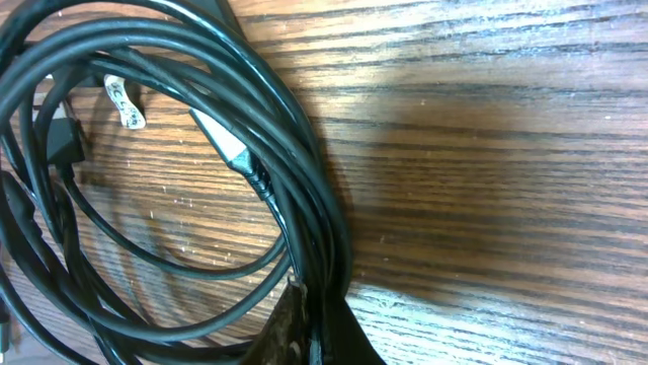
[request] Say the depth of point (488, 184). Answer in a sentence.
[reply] The distance between the lens and point (488, 184) is 3.4 in.
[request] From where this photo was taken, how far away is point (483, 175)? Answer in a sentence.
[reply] Point (483, 175) appears at a camera distance of 3.4 in.
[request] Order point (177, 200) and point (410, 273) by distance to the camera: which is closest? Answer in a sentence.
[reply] In the depth comparison of point (177, 200) and point (410, 273), the closer one is point (410, 273).
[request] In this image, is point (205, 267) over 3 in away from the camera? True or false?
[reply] true
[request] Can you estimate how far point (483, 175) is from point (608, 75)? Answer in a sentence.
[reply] The straight-line distance between point (608, 75) and point (483, 175) is 1.3 in.
